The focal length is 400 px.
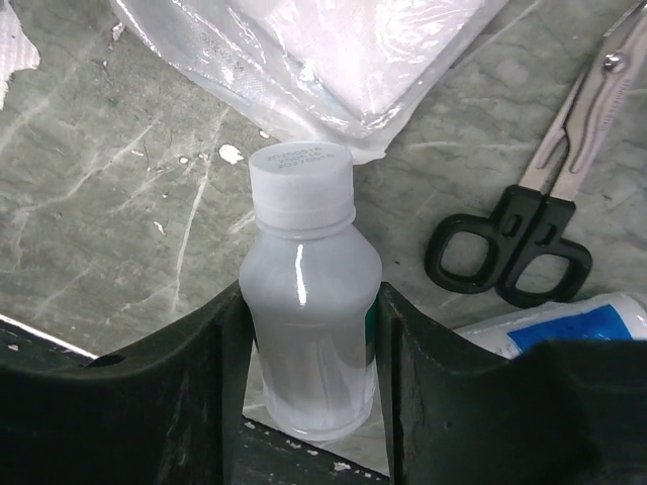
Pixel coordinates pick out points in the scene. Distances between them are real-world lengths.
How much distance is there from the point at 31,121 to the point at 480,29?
6.26 inches

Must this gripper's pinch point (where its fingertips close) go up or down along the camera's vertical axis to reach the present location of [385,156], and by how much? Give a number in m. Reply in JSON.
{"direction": "up", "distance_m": 0.046}

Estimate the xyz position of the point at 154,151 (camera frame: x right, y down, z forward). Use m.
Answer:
(-0.066, -0.033, 0.147)

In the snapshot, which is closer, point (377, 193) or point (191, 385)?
point (191, 385)

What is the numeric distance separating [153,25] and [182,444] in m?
0.123

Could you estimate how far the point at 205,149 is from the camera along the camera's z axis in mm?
145

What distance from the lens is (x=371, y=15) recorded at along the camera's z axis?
0.350 feet

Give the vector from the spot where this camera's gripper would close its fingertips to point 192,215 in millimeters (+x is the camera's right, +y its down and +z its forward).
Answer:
(-52, -26, 10)

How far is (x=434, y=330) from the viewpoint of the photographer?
0.092 m

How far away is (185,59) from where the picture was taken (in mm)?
130

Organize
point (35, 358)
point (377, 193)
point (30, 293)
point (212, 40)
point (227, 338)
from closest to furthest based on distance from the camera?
point (227, 338) → point (212, 40) → point (377, 193) → point (30, 293) → point (35, 358)

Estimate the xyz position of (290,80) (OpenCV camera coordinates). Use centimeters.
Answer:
(-1.3, -5.1, 12.7)

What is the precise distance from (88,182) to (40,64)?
0.142ft

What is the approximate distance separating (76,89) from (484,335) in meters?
0.178

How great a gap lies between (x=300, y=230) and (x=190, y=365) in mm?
44

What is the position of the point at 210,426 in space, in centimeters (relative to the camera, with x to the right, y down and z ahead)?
(-2.7, 4.3, 9.0)

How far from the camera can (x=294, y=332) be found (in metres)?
0.116

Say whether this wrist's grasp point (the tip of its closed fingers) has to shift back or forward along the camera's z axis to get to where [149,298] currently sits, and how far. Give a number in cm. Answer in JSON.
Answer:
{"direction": "forward", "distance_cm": 3.3}

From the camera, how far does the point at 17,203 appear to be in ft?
0.539

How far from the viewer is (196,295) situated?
179mm

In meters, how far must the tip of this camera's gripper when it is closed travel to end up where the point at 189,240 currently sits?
0.060

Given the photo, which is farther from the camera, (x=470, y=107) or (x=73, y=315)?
(x=73, y=315)

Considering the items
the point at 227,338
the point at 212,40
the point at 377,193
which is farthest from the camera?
the point at 377,193

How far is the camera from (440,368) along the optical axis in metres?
0.061

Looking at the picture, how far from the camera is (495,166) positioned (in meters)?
0.139

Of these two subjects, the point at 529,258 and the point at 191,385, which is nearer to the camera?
the point at 191,385

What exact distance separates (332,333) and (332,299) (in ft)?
0.038
